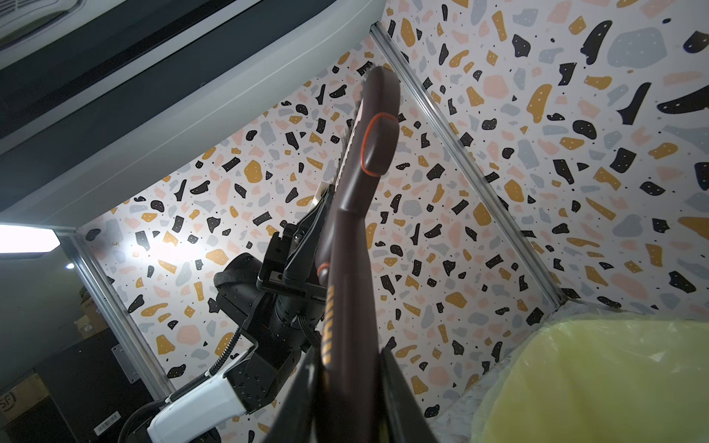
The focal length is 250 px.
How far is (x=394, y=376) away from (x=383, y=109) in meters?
0.099

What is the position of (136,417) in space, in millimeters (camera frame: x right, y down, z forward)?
(-304, 266, 356)

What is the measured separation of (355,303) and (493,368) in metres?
0.760

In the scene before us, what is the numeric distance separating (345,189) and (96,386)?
95.0 centimetres

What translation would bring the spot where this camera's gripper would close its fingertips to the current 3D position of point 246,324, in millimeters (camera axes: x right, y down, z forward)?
(-117, 62, 193)

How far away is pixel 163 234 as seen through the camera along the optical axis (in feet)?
2.277

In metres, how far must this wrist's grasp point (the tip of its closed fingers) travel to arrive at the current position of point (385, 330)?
0.684

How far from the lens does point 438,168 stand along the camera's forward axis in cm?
76.8

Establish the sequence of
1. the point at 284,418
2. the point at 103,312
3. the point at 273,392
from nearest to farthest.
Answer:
the point at 284,418 → the point at 273,392 → the point at 103,312

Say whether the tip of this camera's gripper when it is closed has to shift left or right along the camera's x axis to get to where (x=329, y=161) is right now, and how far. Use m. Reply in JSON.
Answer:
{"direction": "left", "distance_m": 0.057}

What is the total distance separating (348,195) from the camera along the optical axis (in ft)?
0.420

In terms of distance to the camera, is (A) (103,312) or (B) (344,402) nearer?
(B) (344,402)

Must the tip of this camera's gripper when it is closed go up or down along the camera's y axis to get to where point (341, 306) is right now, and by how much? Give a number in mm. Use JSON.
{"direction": "up", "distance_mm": 20}

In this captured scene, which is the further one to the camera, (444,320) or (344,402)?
(444,320)

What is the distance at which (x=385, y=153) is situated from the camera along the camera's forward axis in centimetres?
11.4

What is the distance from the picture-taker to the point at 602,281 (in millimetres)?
592

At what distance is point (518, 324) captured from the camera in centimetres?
74.0

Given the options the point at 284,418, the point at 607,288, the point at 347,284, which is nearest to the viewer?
the point at 284,418

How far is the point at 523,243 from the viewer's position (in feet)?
2.413

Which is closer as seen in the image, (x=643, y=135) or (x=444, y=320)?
(x=643, y=135)

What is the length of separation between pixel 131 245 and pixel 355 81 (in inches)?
30.76

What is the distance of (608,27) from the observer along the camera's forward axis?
36.1 cm

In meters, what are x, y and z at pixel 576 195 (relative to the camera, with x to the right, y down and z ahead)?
(0.488, -0.049, 0.533)

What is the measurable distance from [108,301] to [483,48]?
1.054m

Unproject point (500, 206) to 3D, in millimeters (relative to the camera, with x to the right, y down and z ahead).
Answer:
(450, -36, 738)

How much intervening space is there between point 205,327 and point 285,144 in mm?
535

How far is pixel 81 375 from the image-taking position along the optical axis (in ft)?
2.121
